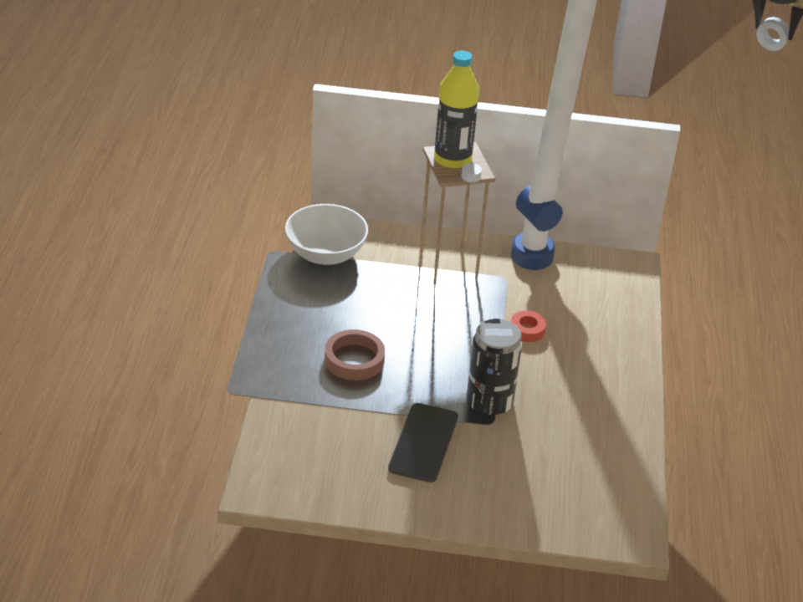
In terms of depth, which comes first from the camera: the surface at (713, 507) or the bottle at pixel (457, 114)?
Going with the bottle at pixel (457, 114).
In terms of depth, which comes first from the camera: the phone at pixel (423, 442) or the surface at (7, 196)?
Going with the phone at pixel (423, 442).
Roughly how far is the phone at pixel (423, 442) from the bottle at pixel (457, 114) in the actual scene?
About 0.55 m.
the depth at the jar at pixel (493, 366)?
Depth: 2.31 m.
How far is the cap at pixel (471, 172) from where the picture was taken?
I'd estimate 2.48 m.
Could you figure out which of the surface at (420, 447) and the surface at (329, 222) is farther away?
The surface at (329, 222) is further away.
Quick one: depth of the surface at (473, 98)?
About 2.44 m from the camera.
